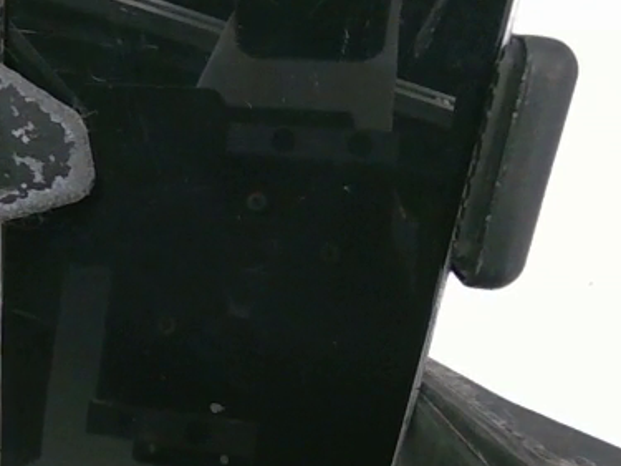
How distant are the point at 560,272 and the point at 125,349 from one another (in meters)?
0.275

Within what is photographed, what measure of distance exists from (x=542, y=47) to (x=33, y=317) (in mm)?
82

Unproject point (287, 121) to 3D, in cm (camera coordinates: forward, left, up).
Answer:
(10.1, 0.4, 1.5)

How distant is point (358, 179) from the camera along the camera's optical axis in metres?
0.104

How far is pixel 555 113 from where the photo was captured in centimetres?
10.3

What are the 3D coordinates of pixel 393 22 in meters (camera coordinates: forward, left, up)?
(0.100, -0.010, 0.028)

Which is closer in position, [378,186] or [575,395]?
[378,186]

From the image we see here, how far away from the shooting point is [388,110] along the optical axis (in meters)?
0.102

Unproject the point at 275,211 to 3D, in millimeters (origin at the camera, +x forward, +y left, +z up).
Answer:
(104, 5, 3)

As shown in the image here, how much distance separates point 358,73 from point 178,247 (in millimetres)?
35

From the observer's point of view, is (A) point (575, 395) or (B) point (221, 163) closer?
(B) point (221, 163)

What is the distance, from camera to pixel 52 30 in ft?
0.310

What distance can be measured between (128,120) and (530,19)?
0.313 metres

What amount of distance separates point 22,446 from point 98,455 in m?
0.013

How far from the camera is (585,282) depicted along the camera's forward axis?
345 millimetres

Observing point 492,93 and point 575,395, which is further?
point 575,395

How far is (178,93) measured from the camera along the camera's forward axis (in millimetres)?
98

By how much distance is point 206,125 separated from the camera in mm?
100

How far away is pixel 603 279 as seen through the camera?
0.346 meters

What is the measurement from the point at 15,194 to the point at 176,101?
26 mm

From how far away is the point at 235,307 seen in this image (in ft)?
0.351
